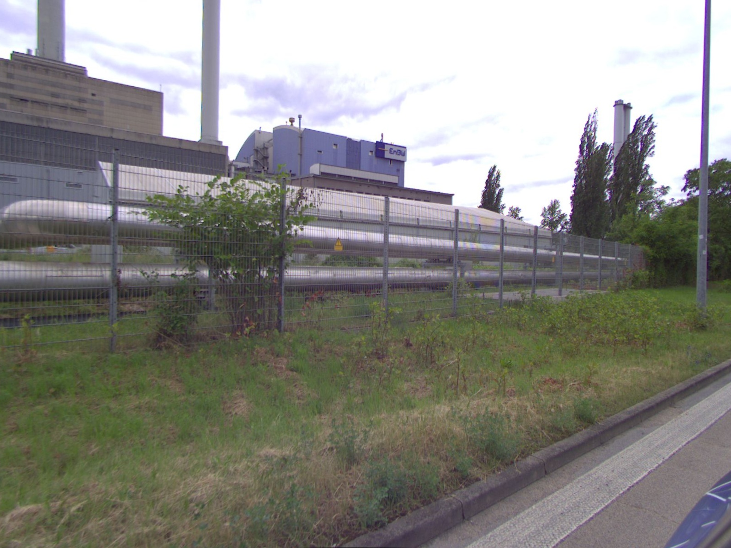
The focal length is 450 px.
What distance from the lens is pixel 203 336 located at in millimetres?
6564

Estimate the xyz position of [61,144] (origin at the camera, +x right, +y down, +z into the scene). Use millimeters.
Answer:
(-3486, -1435, 5118)

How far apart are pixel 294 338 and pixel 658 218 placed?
2762 centimetres

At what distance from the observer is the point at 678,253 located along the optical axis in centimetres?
2991

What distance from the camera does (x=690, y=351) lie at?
7558 mm

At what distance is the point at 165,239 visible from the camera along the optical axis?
6520 mm

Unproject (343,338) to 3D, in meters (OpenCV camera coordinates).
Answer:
(-0.37, 1.03, 7.61)

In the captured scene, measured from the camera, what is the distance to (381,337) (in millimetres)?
8095

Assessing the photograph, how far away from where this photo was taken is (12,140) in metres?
4.78

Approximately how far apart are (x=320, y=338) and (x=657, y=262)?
2769cm

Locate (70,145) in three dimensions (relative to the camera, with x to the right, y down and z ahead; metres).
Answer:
(-3.41, -1.43, 5.15)

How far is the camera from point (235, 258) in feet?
22.4

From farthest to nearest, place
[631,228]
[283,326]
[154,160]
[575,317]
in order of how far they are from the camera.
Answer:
1. [631,228]
2. [575,317]
3. [283,326]
4. [154,160]

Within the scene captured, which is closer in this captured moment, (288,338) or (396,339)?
(288,338)

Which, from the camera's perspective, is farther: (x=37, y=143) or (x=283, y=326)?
(x=283, y=326)

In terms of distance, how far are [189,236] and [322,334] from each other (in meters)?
2.40

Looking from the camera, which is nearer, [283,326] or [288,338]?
[288,338]

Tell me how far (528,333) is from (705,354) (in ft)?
9.27

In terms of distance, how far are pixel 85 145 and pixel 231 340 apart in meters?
2.96

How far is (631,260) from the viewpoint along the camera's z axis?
23.5 metres

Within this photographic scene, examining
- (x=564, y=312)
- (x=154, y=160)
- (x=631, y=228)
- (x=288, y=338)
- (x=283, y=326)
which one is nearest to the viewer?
(x=154, y=160)

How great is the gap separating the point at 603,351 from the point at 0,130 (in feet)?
28.9

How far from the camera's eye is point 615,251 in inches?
852
